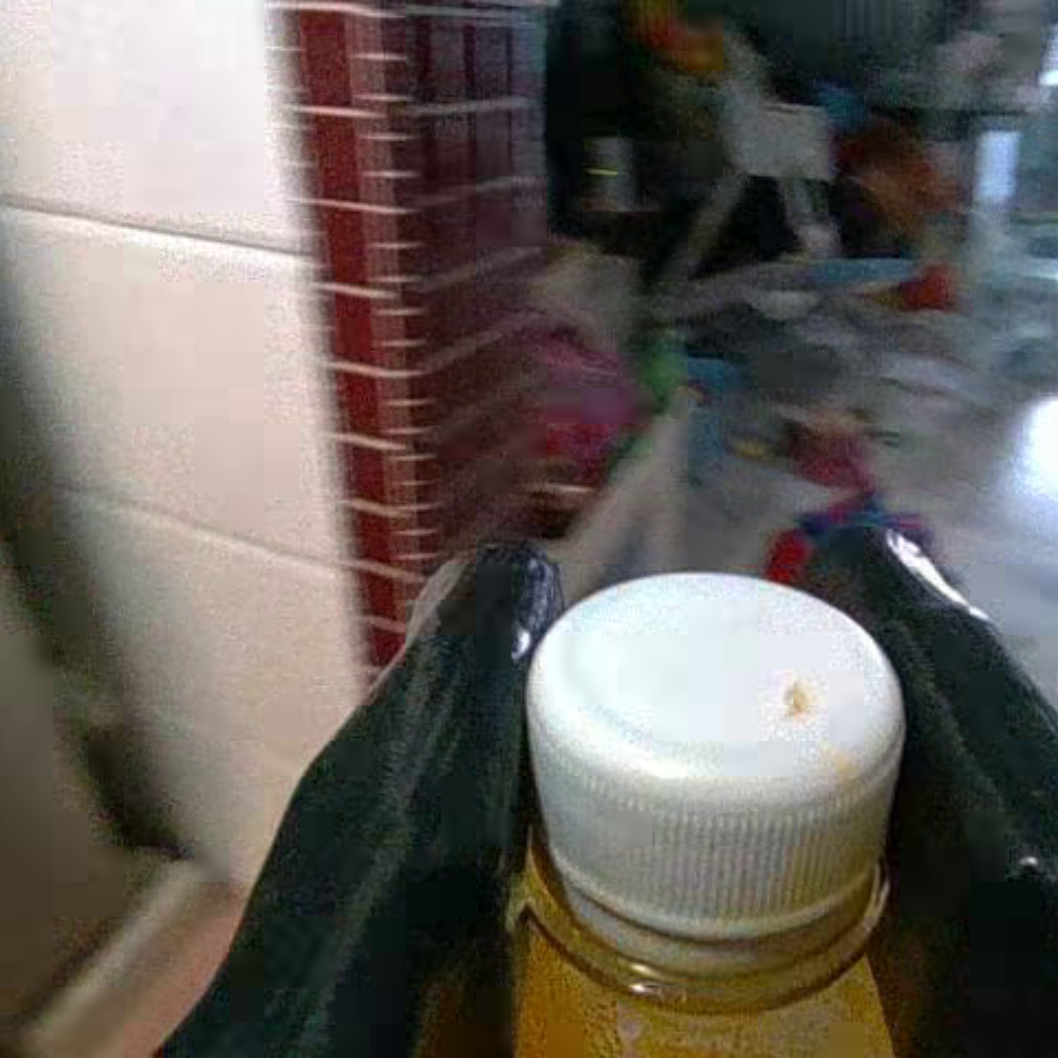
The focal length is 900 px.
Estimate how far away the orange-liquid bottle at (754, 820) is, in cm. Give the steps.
True size: about 2.4 cm
Edges: (540, 813), (884, 825)
Size in the image = sqrt((884 - 540)^2 + (825 - 813)^2) = 344 px
Depth = focal length * true size / size in the image = 900 * 2.4 / 344 = 6.3 cm
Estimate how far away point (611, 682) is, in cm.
6.6
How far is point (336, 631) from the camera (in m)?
0.661
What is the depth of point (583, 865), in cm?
6.3
